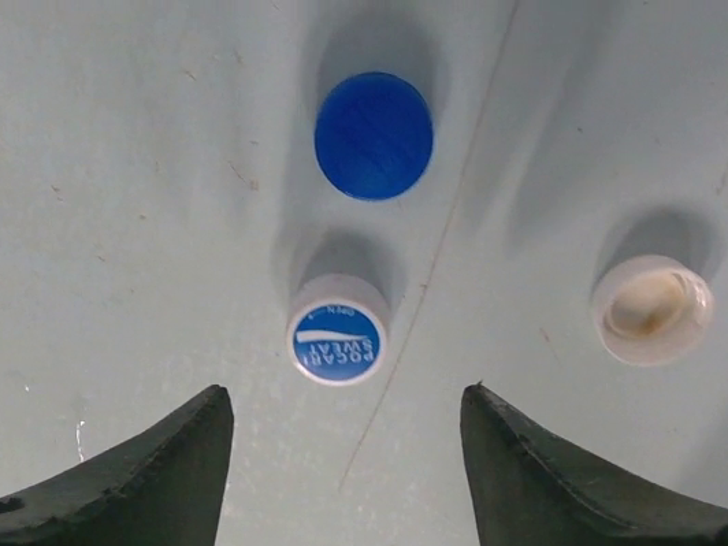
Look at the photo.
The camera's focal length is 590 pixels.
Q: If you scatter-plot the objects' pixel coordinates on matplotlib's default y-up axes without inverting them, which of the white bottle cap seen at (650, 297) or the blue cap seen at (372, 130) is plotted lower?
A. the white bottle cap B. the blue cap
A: B
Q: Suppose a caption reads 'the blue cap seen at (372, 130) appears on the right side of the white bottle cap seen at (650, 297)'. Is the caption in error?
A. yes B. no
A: A
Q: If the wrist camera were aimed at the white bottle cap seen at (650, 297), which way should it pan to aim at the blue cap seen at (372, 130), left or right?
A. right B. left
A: B
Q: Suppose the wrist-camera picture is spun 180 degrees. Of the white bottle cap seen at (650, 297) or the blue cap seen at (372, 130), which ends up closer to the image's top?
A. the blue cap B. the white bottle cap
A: B
